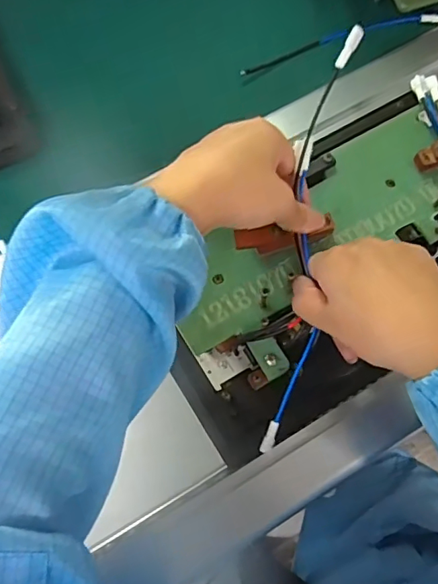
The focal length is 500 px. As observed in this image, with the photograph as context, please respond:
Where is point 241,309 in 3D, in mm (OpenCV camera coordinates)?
(17, 15, 360)

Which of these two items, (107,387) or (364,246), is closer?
(107,387)

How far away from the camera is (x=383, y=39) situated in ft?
1.679

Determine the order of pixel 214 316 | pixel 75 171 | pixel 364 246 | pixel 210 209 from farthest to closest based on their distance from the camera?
pixel 75 171 → pixel 214 316 → pixel 364 246 → pixel 210 209

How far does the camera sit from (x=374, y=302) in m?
0.289

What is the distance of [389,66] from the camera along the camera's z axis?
0.507 meters

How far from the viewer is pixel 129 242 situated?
0.771ft

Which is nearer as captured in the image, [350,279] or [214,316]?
[350,279]

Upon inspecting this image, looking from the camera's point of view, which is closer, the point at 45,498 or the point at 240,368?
the point at 45,498

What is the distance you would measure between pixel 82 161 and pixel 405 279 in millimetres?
309

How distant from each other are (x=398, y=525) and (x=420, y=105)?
0.386m

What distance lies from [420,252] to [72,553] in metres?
0.255

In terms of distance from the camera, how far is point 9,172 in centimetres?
45.1

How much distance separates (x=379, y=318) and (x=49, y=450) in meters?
0.191

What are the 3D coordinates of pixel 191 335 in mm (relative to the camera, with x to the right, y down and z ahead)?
(-19, 33, 359)

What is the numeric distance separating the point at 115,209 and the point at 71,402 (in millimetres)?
93

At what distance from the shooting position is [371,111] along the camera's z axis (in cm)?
49.0

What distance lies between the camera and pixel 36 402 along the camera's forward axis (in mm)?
219

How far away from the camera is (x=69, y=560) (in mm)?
206

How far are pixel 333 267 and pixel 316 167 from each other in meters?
0.123

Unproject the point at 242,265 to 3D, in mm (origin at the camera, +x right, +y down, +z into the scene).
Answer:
(18, -17, 380)

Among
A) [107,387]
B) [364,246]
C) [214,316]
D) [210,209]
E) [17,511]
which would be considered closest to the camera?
[17,511]

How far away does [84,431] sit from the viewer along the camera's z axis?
0.228 meters
